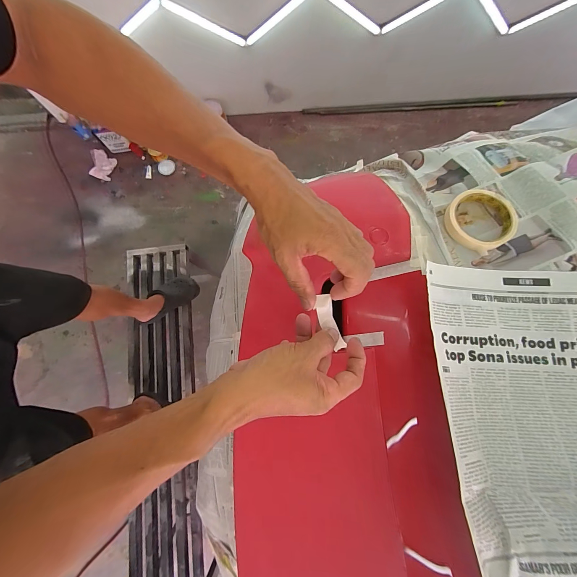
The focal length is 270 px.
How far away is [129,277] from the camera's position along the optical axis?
3.839 ft

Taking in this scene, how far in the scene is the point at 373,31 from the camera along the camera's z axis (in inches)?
64.70

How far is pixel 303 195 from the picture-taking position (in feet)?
0.829

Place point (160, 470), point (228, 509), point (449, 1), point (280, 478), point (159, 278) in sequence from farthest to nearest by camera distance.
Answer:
point (449, 1) → point (159, 278) → point (228, 509) → point (280, 478) → point (160, 470)

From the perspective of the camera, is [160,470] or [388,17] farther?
[388,17]

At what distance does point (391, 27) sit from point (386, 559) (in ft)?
7.849

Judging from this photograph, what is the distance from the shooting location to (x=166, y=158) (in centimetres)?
209.7

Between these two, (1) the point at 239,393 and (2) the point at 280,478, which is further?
(2) the point at 280,478

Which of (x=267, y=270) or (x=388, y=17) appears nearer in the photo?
(x=267, y=270)

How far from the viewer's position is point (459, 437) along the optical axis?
0.301 meters

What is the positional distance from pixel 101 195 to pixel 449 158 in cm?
239.1

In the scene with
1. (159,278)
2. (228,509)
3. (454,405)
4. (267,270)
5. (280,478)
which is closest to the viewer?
(454,405)

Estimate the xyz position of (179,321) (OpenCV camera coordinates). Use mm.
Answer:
(-455, 136, 1126)

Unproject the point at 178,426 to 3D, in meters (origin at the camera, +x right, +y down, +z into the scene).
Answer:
(-0.091, 0.113, 0.221)

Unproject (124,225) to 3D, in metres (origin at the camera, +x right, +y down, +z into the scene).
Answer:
(-1.220, -0.469, 1.993)

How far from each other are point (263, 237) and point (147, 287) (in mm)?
1046

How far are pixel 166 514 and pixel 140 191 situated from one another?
2019 mm

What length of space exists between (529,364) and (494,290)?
0.104 meters

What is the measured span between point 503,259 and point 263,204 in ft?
1.234

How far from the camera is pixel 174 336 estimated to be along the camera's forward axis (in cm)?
112.4

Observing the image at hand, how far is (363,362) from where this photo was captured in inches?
11.36

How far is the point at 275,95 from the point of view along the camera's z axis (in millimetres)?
2031

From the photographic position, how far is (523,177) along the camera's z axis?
1.437 feet
